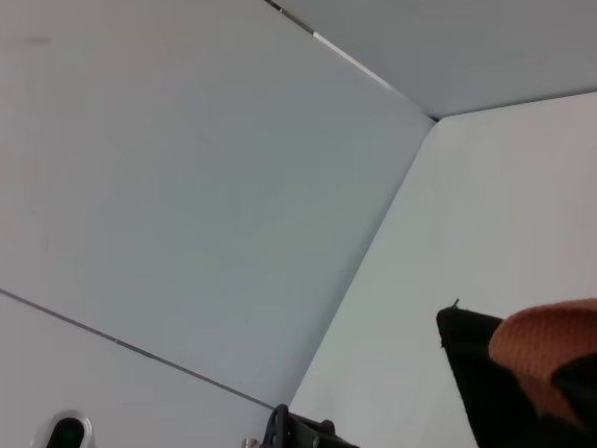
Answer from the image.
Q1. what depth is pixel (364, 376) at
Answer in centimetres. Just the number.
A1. 64.2

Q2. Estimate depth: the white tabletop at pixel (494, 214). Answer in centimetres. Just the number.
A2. 58.2

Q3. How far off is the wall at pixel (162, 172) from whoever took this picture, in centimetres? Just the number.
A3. 67.6

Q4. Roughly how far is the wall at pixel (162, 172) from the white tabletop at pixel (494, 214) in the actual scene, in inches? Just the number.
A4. 13.4

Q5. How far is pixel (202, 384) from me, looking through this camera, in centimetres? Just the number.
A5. 71.3

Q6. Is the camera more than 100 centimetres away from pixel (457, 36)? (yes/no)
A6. no

